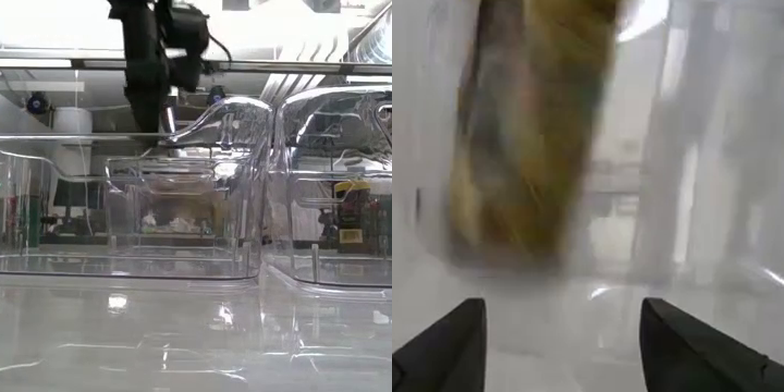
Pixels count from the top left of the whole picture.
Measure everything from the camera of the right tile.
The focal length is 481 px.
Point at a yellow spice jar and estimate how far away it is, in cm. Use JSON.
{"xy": [528, 117], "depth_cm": 24.6}
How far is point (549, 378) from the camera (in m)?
0.278
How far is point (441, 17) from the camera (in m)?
0.239
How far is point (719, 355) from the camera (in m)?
0.076
